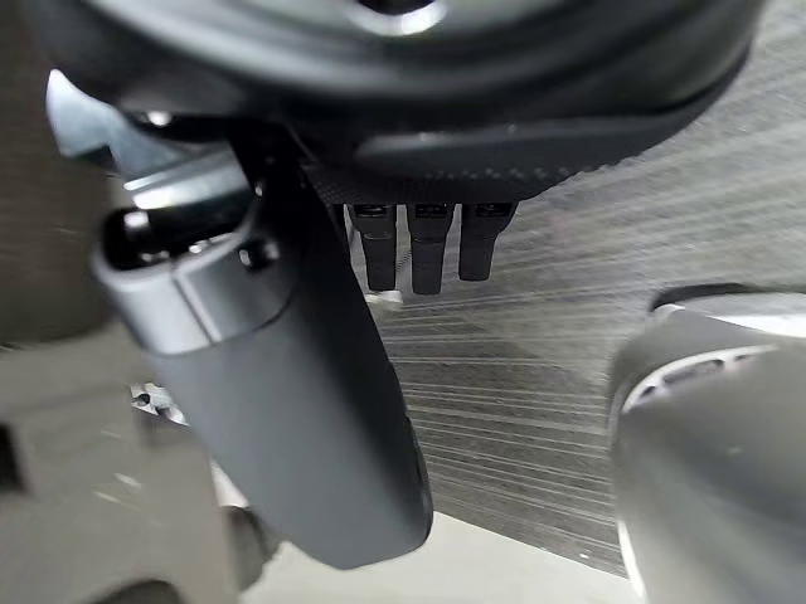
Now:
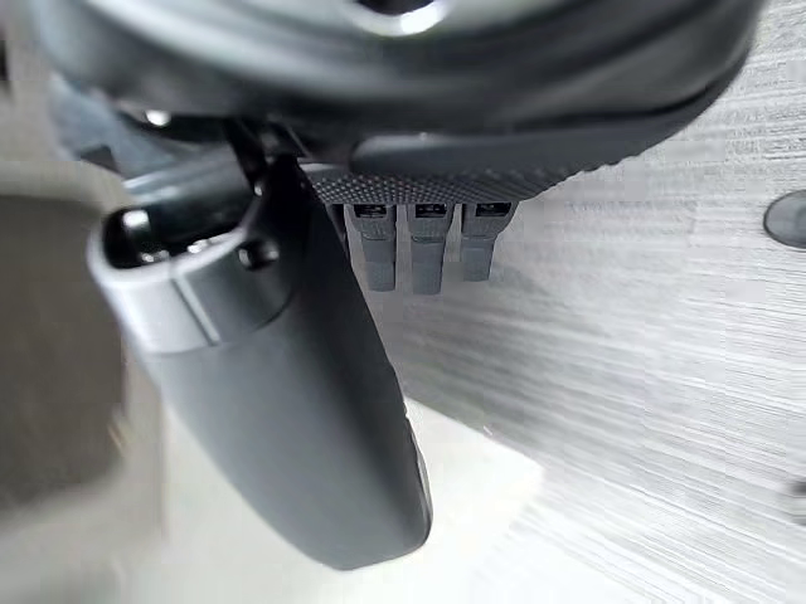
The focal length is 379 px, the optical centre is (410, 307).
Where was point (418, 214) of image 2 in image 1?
on the gripper
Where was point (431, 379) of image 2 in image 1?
[492, 502]
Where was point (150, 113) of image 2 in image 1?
on the gripper
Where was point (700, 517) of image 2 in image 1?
out of view
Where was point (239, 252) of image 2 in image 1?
on the gripper
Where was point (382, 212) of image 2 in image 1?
on the gripper
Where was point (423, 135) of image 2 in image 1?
on the gripper
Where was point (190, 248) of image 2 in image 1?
on the gripper
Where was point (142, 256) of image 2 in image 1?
on the gripper
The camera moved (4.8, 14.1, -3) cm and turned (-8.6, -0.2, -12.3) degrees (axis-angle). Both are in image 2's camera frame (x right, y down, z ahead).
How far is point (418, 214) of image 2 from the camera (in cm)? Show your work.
Match in image 1: it moves with the camera, so can't triangulate
Depth ≈ 12.6 cm
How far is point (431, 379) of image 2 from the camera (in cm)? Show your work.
Match in image 1: (492, 502)
Lens distortion: small
With the camera's turn undone = (492, 502) rotated by (8.6, 0.2, 12.3) degrees = (453, 447)
Shift in y = 447 - 379 = 68 px
Pixels from centre = 447 - 307 = 140 px
Depth = (focal length * move down - pixels from centre * move ahead) / shift = (379 * 14.1 - 140 * (-3)) / 68 = (5343.9 - (-420)) / 68 = 5763.9 / 68 = 84.8 cm
